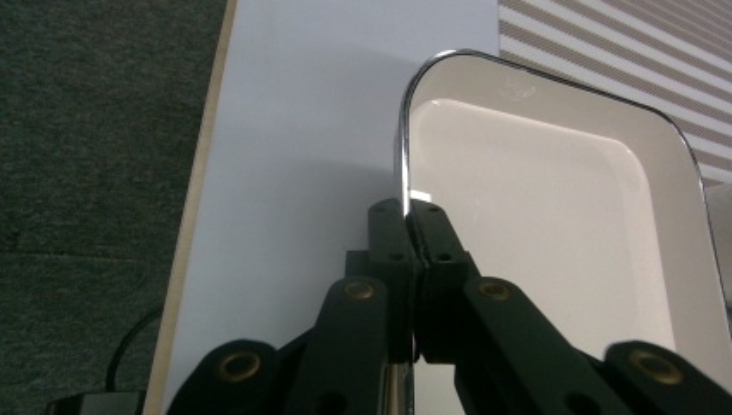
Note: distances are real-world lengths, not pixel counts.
> Next, the distance between the spot at (504,25) and the spot at (549,165).
The straight-line distance between the spot at (504,25) and the spot at (549,165) is 10.3 centimetres.
> Next, the distance between the spot at (270,33) and the spot at (31,358).
The straight-line distance between the spot at (270,33) and the spot at (31,358) is 72.9 centimetres.
> Next, the distance between the spot at (189,213) and the spot at (368,320).
The straight-line distance between the spot at (189,213) and the spot at (368,320) is 10.7 centimetres.
> Which of the spot at (504,25) or the spot at (549,165) is the shorter distance from the camera?
Comparing how far the spot at (504,25) and the spot at (549,165) are from the camera, the nearer is the spot at (549,165).
> What's the z-distance of the spot at (366,305) from the camera?
From the lens, the spot at (366,305) is about 6.9 centimetres away.
> depth from camera for the spot at (189,213)
The distance from the camera to the spot at (189,213) is 14.5 centimetres.
> does the camera sit more than 40 centimetres from the spot at (270,33)
True or false?
False
> the spot at (31,358) vs the spot at (368,320), which is further away
Of the spot at (31,358) and the spot at (368,320), the one sitting further away is the spot at (31,358).
